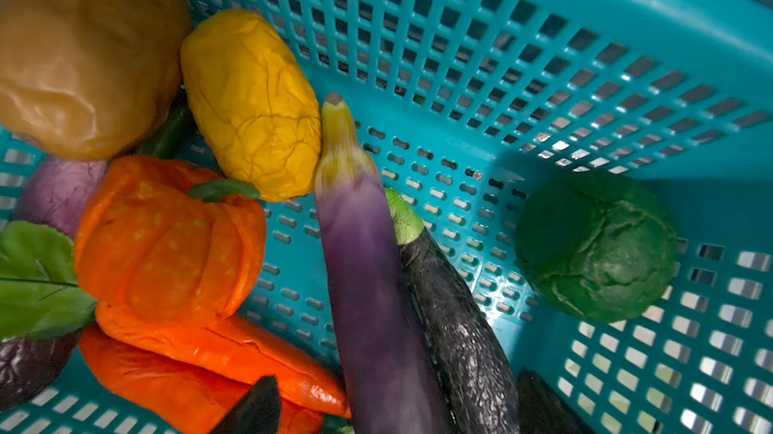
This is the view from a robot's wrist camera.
(1) Scanning the photo from its right edge to its left, does the centre come after or before the teal basket located at (570, 11)?
A. before B. after
Solution: B. after
(2) A card covers exactly one half of the image, right or left. Which half must it be if the part of the teal basket located at (570, 11) is hidden?
A. right B. left
Solution: A. right
